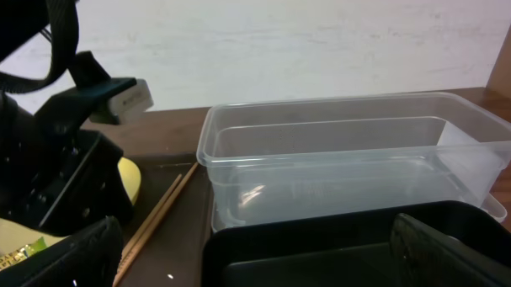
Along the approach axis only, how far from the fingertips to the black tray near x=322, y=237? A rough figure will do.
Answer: Roughly 13 cm.
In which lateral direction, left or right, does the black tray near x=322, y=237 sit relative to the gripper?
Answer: My answer: right.
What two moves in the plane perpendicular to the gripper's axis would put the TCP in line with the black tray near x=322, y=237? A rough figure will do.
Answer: Move the gripper 7 cm right and 12 cm down.
